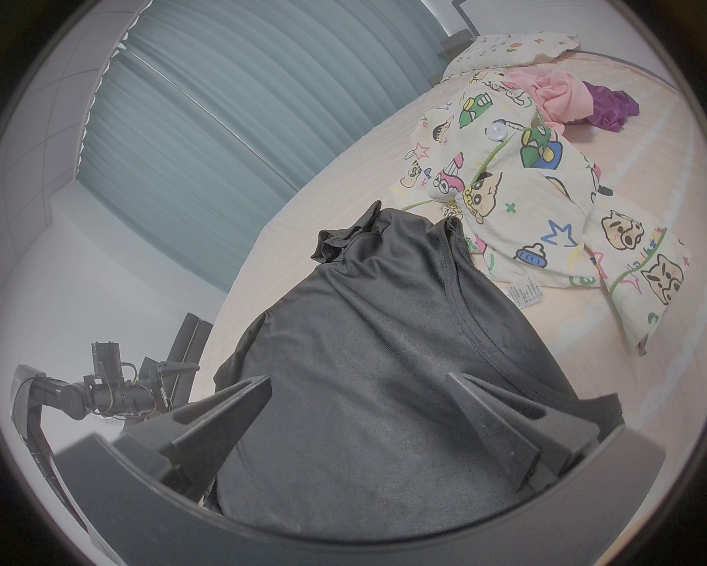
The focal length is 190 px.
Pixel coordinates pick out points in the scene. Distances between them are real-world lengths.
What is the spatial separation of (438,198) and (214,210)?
6.462ft

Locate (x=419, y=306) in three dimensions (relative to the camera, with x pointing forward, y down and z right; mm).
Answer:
(164, 21, 59)

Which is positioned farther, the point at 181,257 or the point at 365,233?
the point at 181,257

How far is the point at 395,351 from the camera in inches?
6.13

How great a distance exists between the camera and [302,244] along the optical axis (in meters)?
0.471

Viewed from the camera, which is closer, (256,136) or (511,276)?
(511,276)

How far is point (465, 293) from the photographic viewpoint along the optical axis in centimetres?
14.2

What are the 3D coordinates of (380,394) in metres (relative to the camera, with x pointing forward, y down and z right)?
(0.144, 0.092, 0.023)

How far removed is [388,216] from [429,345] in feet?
0.623

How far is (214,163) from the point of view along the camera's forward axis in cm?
117.2

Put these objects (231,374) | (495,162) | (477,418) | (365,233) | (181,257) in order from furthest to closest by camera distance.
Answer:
(181,257) → (231,374) → (365,233) → (495,162) → (477,418)

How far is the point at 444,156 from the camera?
0.561ft

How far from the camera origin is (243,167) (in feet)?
4.090

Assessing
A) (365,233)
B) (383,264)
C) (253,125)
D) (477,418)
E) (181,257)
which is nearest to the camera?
(477,418)

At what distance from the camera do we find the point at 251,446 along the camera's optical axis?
201 millimetres

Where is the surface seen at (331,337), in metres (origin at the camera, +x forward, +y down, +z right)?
(0.217, 0.062, -0.024)

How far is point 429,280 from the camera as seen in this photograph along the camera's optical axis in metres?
0.171

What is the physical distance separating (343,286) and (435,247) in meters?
0.119

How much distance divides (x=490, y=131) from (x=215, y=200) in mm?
1966

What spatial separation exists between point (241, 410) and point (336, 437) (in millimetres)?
124

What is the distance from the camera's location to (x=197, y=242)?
1.650m

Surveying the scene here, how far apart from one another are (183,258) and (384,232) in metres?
2.505

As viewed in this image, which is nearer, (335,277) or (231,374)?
(335,277)
